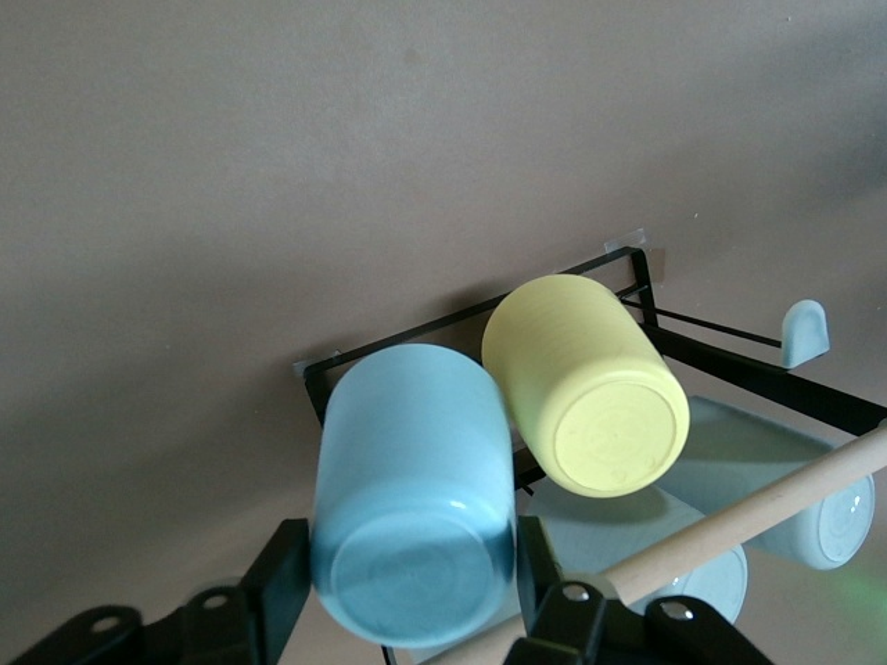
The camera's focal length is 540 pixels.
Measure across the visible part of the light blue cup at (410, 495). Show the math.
Actual size ~ 5.5 cm
Edge pixels: (316, 495), (513, 495)
Apparent size = 513 - 316 = 197 px
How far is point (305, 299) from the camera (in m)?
0.303
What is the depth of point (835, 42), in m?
0.375
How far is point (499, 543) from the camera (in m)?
0.139
